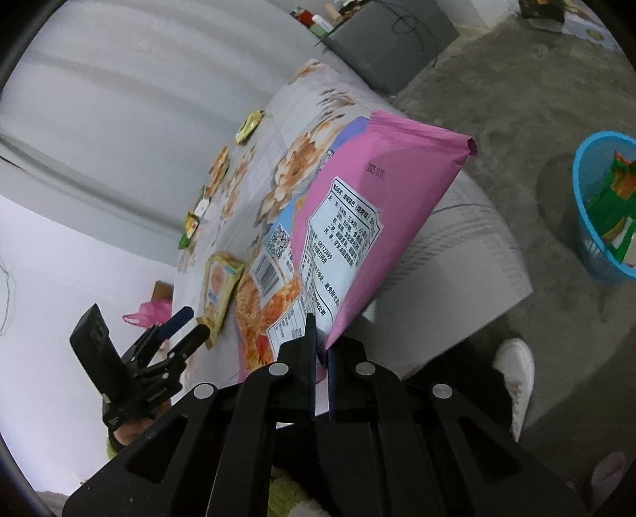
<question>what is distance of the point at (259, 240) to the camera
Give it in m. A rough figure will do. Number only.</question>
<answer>0.25</answer>
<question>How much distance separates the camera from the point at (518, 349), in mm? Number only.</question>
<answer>352</answer>
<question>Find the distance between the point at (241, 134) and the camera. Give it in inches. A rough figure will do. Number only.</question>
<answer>17</answer>
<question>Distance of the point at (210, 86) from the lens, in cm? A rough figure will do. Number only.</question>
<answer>77</answer>
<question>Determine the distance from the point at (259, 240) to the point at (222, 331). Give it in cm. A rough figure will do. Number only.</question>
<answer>12</answer>
